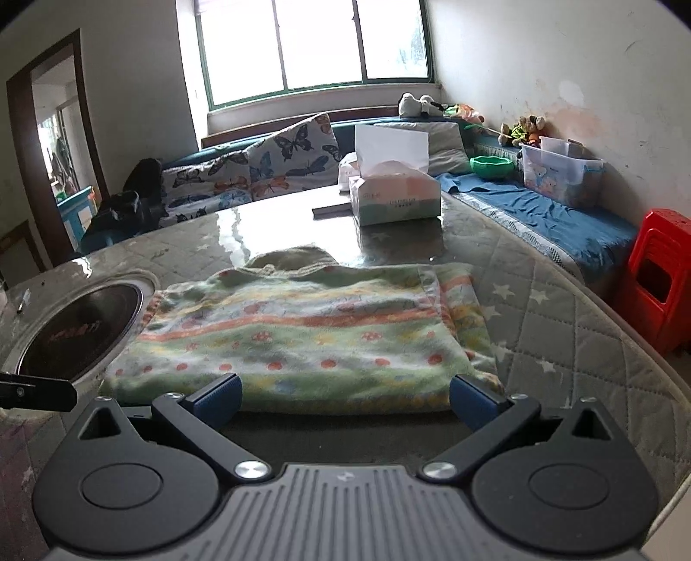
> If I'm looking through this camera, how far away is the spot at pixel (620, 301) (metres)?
0.91
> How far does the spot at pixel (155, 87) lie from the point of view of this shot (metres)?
1.48
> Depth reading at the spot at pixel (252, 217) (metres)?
0.54
